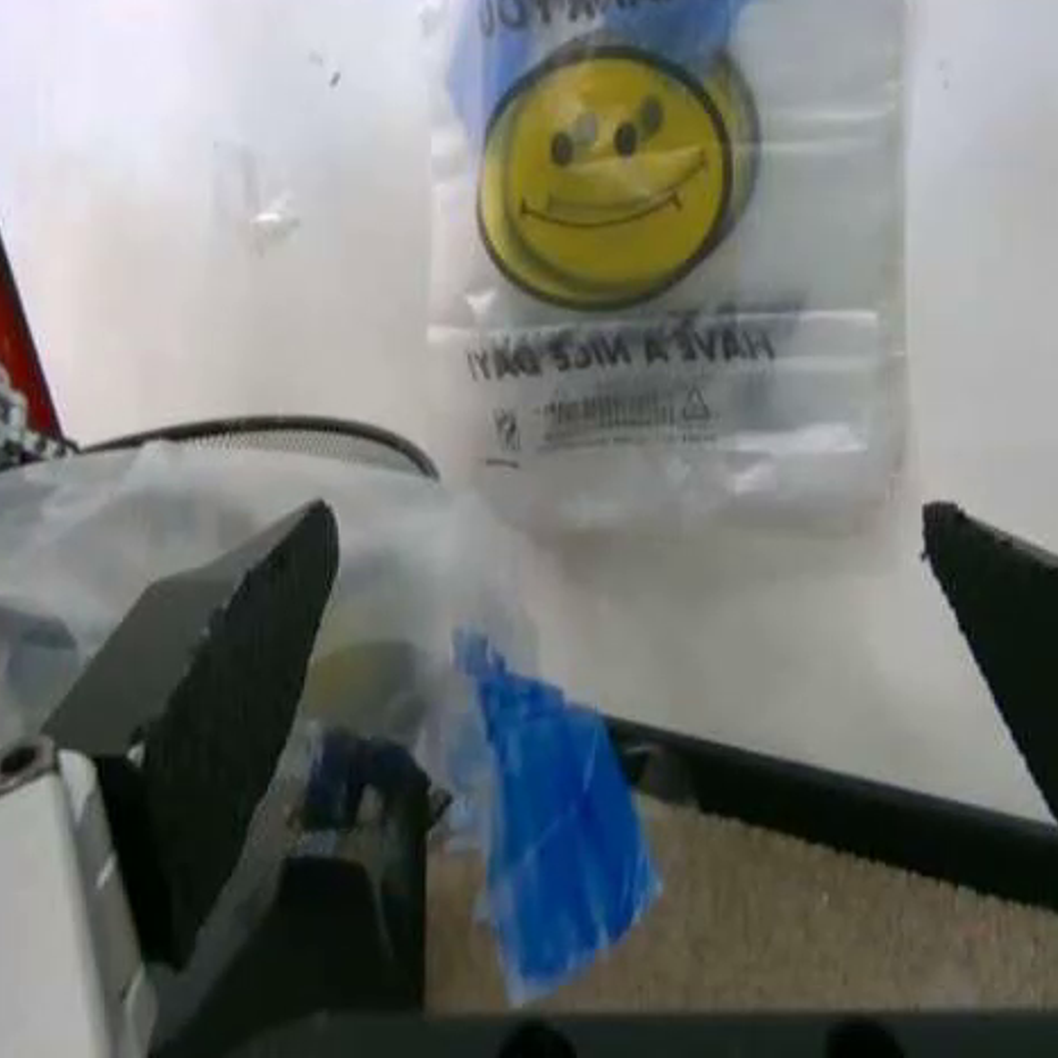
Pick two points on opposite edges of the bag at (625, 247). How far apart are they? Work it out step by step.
Real size ≈ 29.7 cm
Endpoints: (432, 247), (900, 247)
Size in pixels = 900 - 432 = 468 px
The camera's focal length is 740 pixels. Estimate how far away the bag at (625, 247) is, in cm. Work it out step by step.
Distance from the camera = focal length × real size / size in pixels = 740 × 29.7 / 468 = 47.0 cm
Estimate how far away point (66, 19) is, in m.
0.662
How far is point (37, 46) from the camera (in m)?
0.683
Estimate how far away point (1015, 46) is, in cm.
36.8
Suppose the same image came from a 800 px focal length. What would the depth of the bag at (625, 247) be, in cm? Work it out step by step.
Distance from the camera = focal length × real size / size in pixels = 800 × 29.7 / 468 = 50.8 cm
